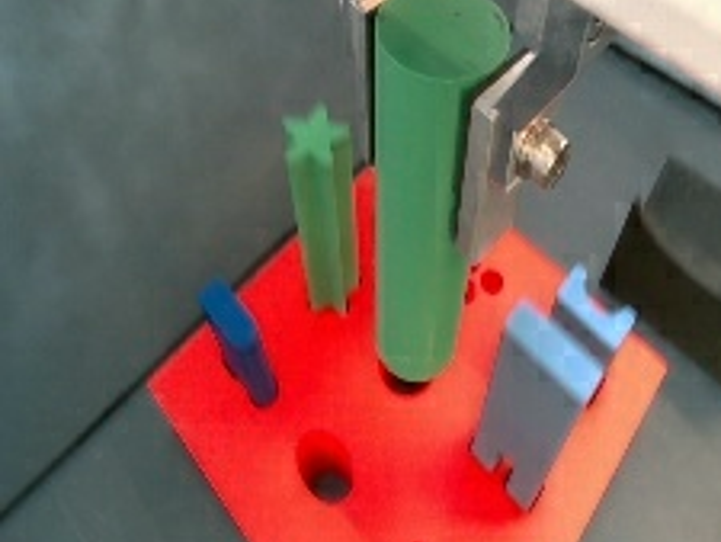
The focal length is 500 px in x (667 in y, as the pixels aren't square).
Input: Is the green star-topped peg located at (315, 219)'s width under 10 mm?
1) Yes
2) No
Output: 2
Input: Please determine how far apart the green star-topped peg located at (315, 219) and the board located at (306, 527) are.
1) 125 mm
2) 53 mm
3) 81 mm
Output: 1
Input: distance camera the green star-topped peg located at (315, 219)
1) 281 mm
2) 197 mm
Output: 1
